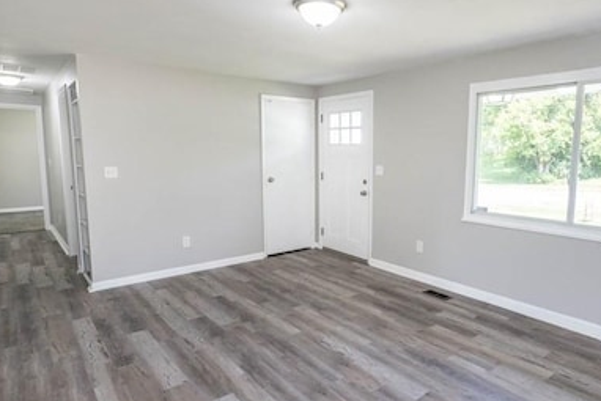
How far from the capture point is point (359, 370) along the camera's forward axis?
8.37ft

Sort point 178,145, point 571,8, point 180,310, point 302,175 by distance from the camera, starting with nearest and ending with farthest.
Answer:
1. point 571,8
2. point 180,310
3. point 178,145
4. point 302,175

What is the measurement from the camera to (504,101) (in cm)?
334

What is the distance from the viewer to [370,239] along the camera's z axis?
190 inches

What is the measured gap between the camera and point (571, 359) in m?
2.51

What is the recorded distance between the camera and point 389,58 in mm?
3734

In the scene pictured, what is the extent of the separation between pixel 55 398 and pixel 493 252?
134 inches

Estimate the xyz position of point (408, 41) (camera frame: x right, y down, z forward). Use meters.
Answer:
(0.91, -1.31, 3.13)

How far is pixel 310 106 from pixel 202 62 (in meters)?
1.76

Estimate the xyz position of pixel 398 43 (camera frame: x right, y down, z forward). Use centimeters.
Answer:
(84, -131, 318)

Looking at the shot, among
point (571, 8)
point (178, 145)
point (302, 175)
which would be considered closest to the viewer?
point (571, 8)

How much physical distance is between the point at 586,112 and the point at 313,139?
341 centimetres

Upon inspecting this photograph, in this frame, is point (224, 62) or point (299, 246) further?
point (299, 246)

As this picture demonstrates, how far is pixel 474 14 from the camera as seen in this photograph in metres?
2.45

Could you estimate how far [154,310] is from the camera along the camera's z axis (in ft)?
12.0

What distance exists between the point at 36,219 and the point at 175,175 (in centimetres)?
521

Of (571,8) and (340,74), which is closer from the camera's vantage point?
(571,8)

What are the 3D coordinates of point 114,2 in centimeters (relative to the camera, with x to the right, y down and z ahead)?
(-112, -122, 257)

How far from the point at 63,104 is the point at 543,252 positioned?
5.45 m

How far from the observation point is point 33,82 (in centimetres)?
590

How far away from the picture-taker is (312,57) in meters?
3.76

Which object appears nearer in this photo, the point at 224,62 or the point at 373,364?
the point at 373,364

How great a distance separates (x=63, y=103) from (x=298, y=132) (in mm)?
2801
